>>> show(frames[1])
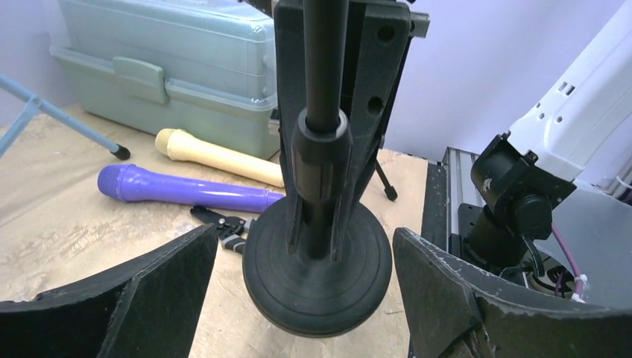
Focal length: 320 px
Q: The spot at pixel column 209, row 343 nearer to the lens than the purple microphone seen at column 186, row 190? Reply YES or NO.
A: YES
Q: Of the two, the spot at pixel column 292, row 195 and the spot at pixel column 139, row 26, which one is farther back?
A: spot at pixel column 139, row 26
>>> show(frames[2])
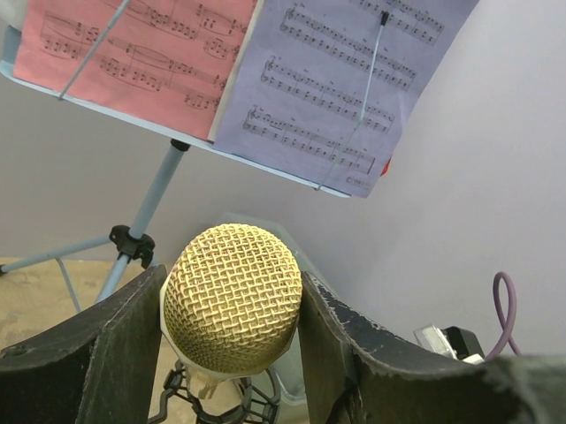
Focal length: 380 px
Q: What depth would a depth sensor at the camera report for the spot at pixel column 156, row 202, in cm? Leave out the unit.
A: 49
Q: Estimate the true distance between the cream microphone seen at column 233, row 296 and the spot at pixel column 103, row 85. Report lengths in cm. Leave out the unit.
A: 33
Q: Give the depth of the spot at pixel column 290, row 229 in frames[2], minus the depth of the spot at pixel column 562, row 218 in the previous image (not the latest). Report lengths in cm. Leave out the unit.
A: 53
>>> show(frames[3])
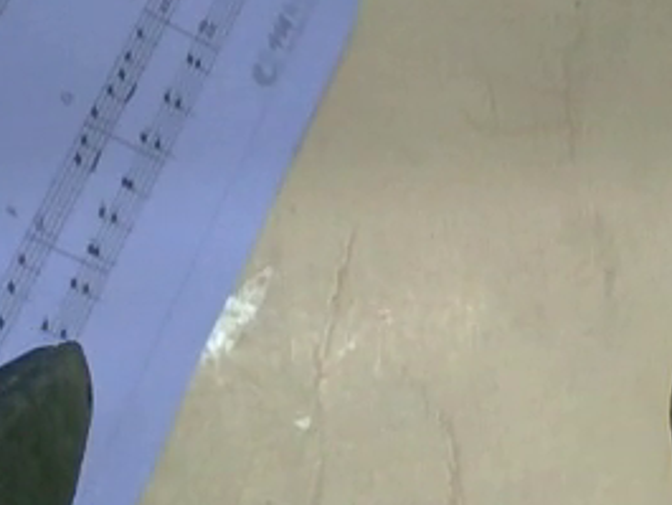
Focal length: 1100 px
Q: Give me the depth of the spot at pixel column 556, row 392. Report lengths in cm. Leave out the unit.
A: 33
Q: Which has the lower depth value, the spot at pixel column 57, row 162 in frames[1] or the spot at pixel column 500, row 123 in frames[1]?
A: spot at pixel column 57, row 162 in frames[1]
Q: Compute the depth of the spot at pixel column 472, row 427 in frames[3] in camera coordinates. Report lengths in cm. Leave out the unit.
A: 31
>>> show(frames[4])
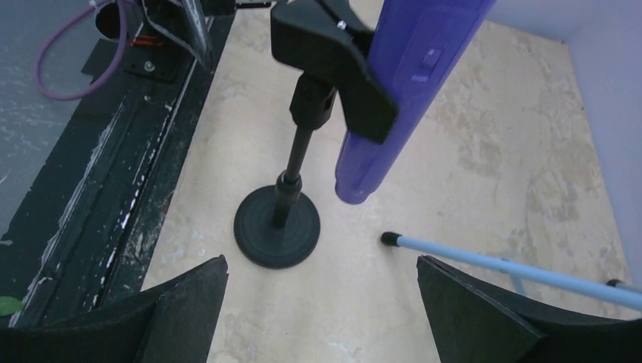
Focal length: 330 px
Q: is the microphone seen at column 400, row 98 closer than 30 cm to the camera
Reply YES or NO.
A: YES
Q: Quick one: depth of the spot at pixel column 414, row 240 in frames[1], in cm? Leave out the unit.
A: 12
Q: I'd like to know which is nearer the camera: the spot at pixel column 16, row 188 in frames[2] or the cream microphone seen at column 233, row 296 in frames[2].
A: cream microphone seen at column 233, row 296 in frames[2]
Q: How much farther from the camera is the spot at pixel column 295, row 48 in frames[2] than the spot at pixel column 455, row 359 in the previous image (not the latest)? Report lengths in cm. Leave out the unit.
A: 8
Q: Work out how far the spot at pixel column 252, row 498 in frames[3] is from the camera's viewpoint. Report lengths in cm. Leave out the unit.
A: 29
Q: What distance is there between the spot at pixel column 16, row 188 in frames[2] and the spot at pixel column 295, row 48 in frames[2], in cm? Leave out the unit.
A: 54
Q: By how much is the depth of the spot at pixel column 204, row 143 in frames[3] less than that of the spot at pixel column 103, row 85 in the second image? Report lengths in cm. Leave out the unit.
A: 6
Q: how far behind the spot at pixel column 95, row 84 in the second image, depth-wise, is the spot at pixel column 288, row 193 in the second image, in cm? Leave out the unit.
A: 67
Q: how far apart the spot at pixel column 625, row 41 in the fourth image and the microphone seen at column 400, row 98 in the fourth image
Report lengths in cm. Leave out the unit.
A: 76
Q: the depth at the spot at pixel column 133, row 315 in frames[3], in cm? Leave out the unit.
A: 28
